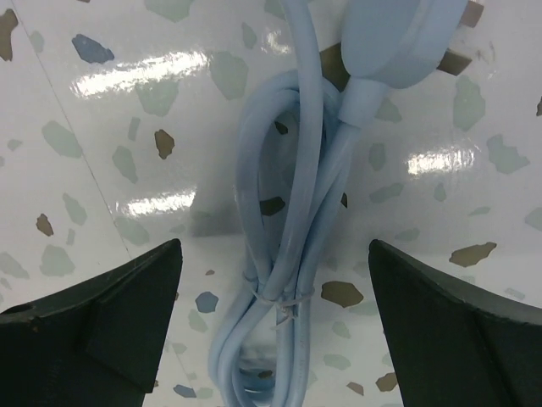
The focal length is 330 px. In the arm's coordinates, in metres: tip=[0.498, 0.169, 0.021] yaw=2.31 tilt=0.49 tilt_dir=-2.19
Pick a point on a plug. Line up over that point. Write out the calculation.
Plug: pixel (395, 40)
Going straight down, the gripper lands at: (274, 248)
Offset right in the picture: about 0.035 m
Offset up in the picture: about 0.082 m
Picture right, in the arm's axes = (cos(yaw), sin(yaw)) = (cos(2.31), sin(2.31)) = (-0.674, 0.739)
Picture up, in the arm's axes = (-sin(yaw), cos(yaw)) = (-0.739, -0.674)
Move = offset right * picture right + offset up * picture up = 0.035 * (-0.674, 0.739) + 0.082 * (-0.739, -0.674) = (-0.084, -0.029) m
New position = tip + move = (0.498, 0.169) + (-0.084, -0.029) = (0.414, 0.140) m
Distance to move = sqrt((-0.084)^2 + (-0.029)^2) = 0.089 m
Lined up before moving (within 0.02 m)? 0.089 >= 0.02, so no
